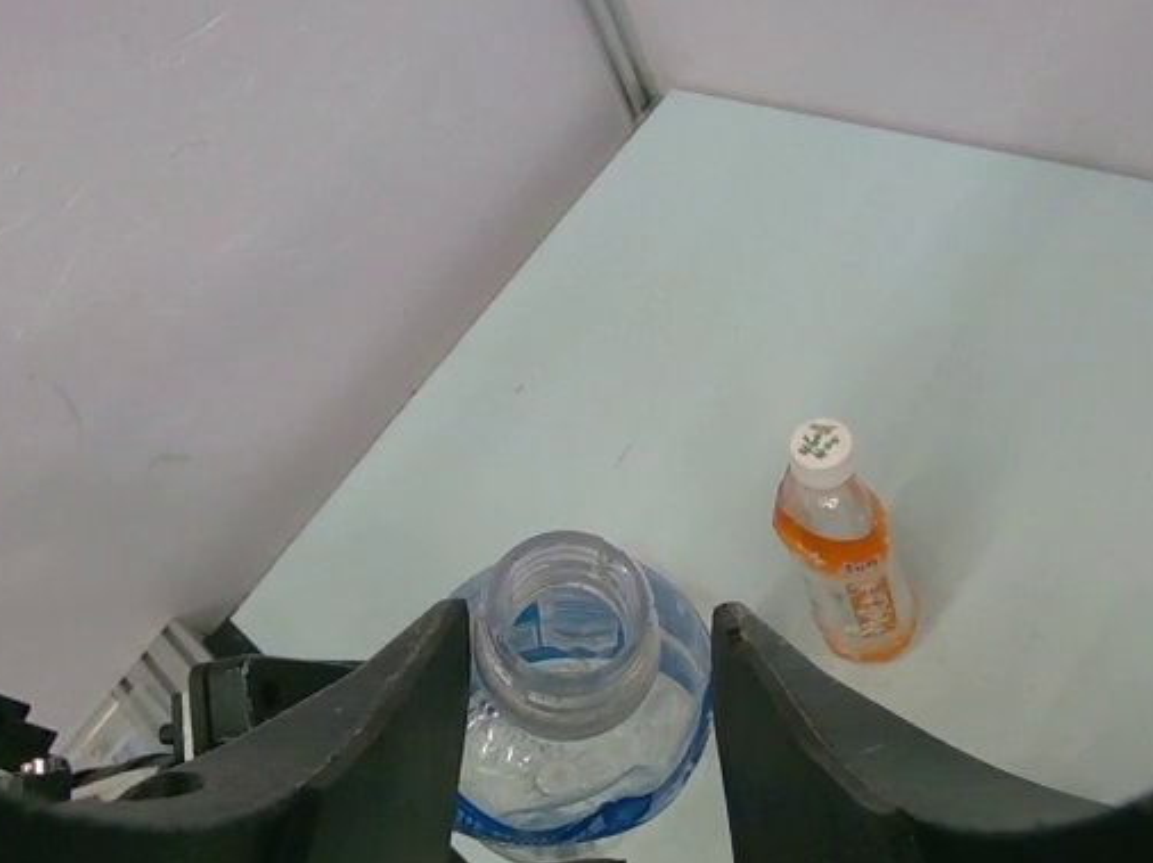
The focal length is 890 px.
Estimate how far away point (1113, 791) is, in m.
0.490
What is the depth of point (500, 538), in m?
0.739
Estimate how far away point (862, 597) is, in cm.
48.0
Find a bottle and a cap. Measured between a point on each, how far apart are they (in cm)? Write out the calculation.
Bottle: at (830, 520), depth ≈ 43.3 cm
Cap: at (821, 449), depth ≈ 41.1 cm
Gap across the image ≈ 3.4 cm
Depth gap = 43.3 - 41.1 = 2.2 cm
Total distance = √(gap across the image² + depth gap²) = √(3.4² + 2.2²) = 4.0 cm
